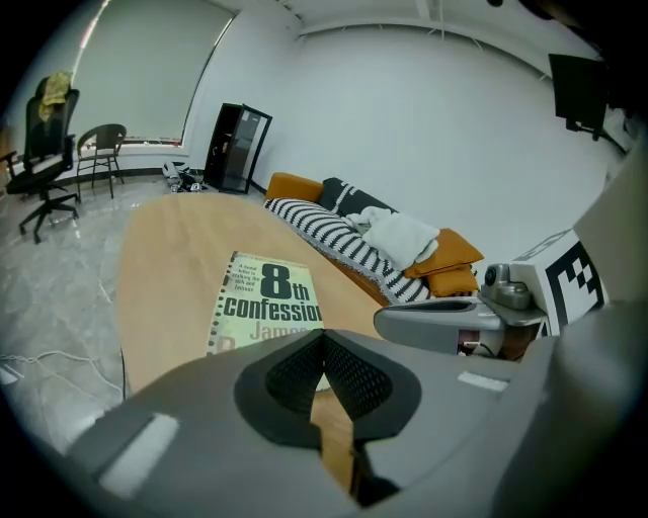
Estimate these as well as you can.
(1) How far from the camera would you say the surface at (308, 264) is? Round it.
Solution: The surface at (308, 264) lies at roughly 0.42m from the camera.
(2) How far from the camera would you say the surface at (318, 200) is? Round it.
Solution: The surface at (318, 200) lies at roughly 1.42m from the camera.
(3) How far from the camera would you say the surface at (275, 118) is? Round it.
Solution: The surface at (275, 118) lies at roughly 1.69m from the camera.
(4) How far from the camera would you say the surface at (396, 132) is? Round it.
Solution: The surface at (396, 132) lies at roughly 1.02m from the camera.
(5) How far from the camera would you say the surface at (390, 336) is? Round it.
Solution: The surface at (390, 336) lies at roughly 0.12m from the camera.
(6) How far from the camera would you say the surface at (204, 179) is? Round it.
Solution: The surface at (204, 179) lies at roughly 1.58m from the camera.
